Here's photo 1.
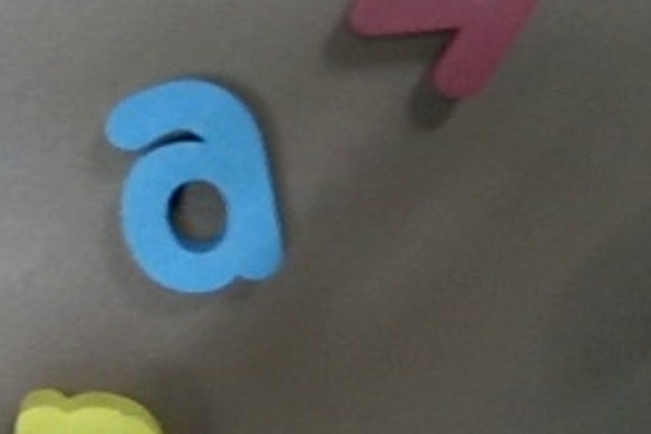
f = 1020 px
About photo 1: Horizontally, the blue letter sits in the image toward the left.
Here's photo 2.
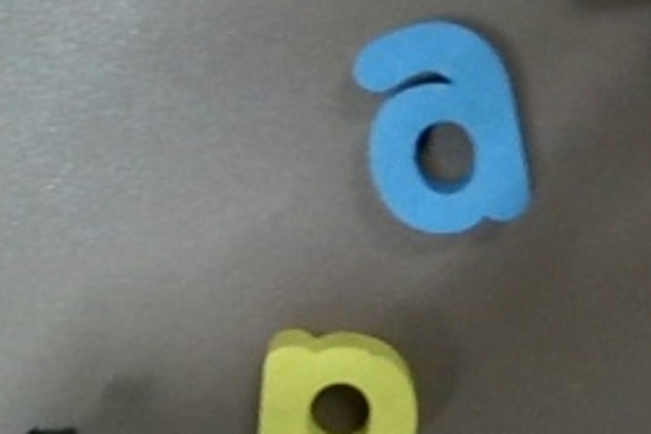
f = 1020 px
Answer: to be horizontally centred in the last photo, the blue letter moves left.
